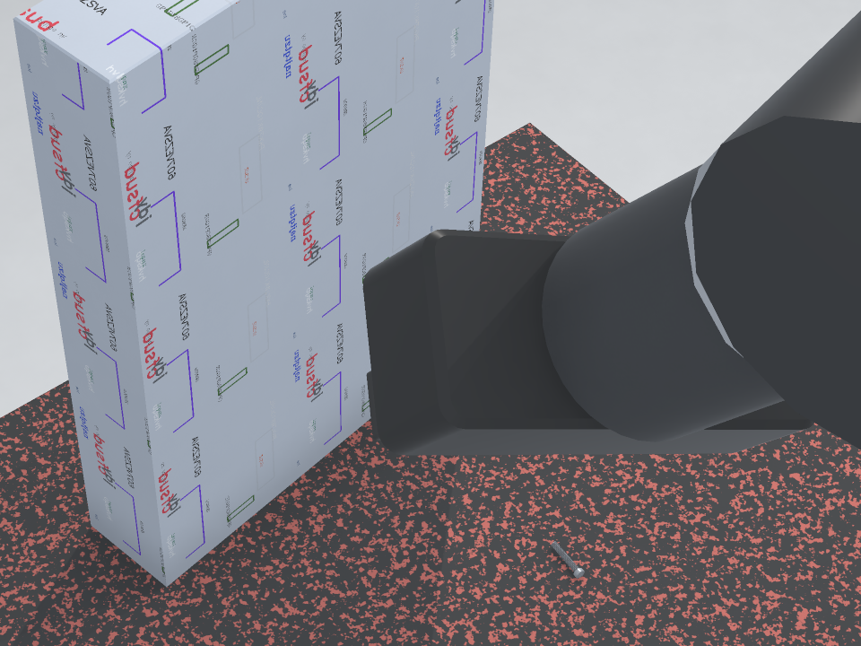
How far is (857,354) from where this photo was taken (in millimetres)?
493

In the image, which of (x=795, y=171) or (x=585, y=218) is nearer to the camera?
(x=795, y=171)

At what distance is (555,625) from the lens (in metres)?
0.920

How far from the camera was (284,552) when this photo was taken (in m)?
0.943

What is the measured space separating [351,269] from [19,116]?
1.382 metres

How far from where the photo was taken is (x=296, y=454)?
0.956 m

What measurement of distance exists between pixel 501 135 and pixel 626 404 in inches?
64.17

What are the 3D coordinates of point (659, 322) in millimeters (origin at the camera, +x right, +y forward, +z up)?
(62, 567, 0)

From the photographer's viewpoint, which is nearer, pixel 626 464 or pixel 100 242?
pixel 100 242

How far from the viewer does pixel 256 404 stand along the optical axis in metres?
0.903

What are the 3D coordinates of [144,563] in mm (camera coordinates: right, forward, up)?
(-127, 929, -106)

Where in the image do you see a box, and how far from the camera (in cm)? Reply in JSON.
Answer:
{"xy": [236, 231], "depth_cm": 81.8}

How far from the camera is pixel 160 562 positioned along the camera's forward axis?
3.006ft

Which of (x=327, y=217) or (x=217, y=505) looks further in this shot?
(x=217, y=505)

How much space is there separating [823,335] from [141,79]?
308 mm

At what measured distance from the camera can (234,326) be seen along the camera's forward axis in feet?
2.804

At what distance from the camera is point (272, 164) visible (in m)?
0.813

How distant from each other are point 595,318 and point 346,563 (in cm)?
37.6
